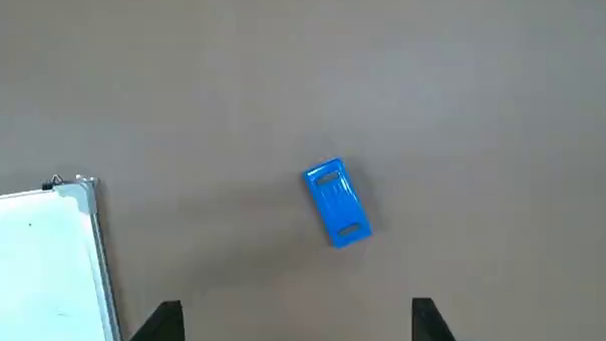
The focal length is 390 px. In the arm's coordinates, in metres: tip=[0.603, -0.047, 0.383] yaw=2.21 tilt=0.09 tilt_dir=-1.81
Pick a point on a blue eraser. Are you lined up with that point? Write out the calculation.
Blue eraser: at (339, 208)
Spot straight below the gripper: (331, 195)
Offset right in the picture ≈ 0.010 m
Offset up in the picture ≈ -0.017 m
Picture right, in the arm's axes = (cos(yaw), sin(yaw)) = (cos(2.21), sin(2.21)) = (-0.597, 0.803)
Picture up, in the arm's axes = (-sin(yaw), cos(yaw)) = (-0.803, -0.597)
Move = offset right × picture right + offset up × picture up = 0.010 × (-0.597, 0.803) + (-0.017) × (-0.803, -0.597) = (0.008, 0.018) m
Target = tip + move = (0.603, -0.047) + (0.008, 0.018) = (0.611, -0.029) m
Length of the move = √(0.008² + 0.018²) = 0.01970 m
Lined up (within 0.02 m)? 0.01970 < 0.02, so yes
